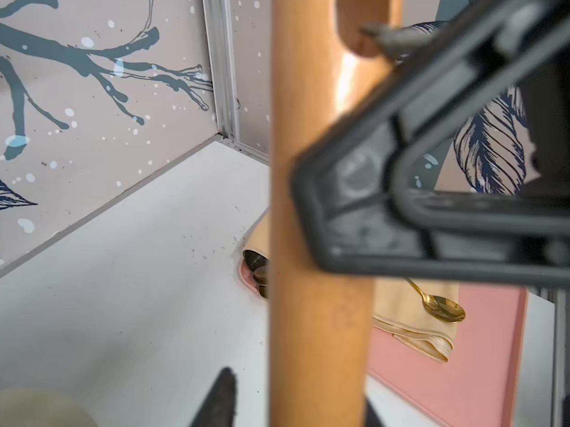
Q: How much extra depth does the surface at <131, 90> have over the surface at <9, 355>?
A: around 19.9 cm
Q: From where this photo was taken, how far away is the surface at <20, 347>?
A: around 40.2 cm
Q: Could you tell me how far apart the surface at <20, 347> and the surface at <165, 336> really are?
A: around 18.2 cm
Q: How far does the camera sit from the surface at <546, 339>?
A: around 43.9 cm
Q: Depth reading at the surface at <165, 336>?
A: around 42.1 cm
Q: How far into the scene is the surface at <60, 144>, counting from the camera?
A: around 52.6 cm
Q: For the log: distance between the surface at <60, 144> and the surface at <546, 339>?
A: around 79.9 cm
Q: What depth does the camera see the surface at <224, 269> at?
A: around 49.7 cm
